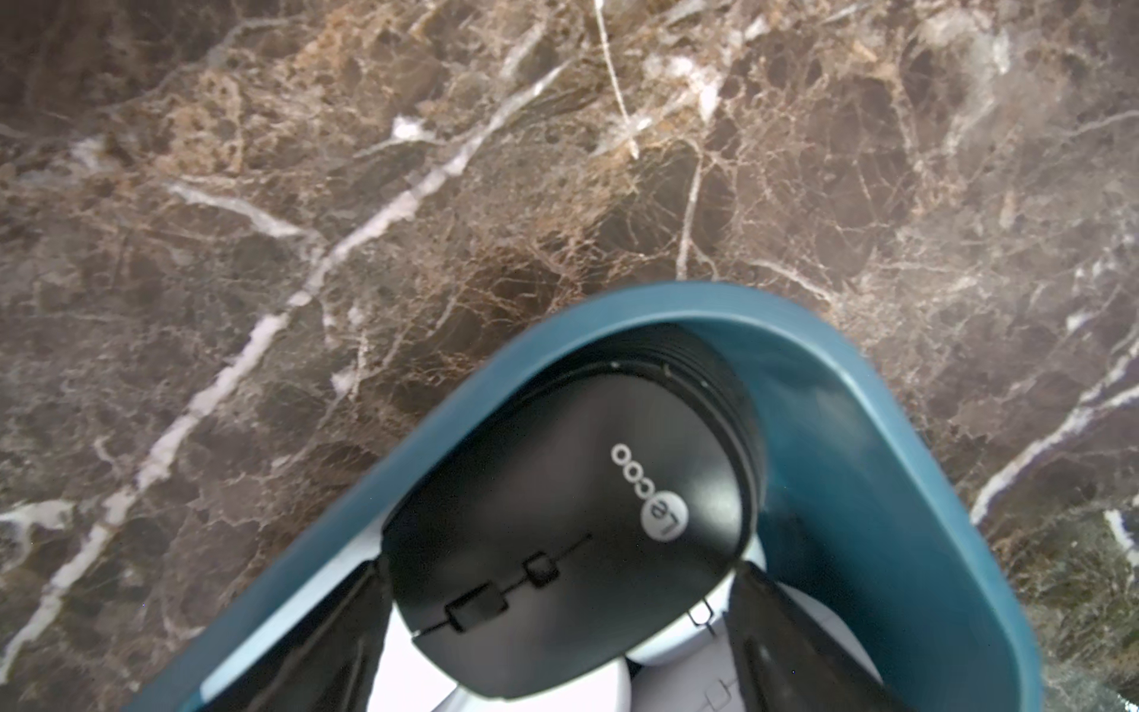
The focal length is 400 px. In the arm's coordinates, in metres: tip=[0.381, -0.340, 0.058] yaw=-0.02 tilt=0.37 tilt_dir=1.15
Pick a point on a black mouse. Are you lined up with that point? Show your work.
Black mouse: pixel (554, 492)
Spot straight below the gripper: (557, 580)
Error right in the image ≈ -0.002 m
Error up in the image ≈ 0.027 m
Image right, in the arm's axes = (cos(yaw), sin(yaw)) = (cos(-0.02), sin(-0.02)) = (1.000, -0.020)
Image up, in the arm's axes = (-sin(yaw), cos(yaw)) = (0.020, 1.000)
Move = error right × image right + error up × image up = -0.002 × (1.000, -0.020) + 0.027 × (0.020, 1.000) = (-0.001, 0.027) m
Goal = tip + move = (0.381, -0.340) + (-0.001, 0.027) = (0.380, -0.313) m
Length of the move = √((-0.001)² + 0.027²) = 0.027 m
Lined up (within 0.02 m)? 0.027 ≥ 0.02, so no
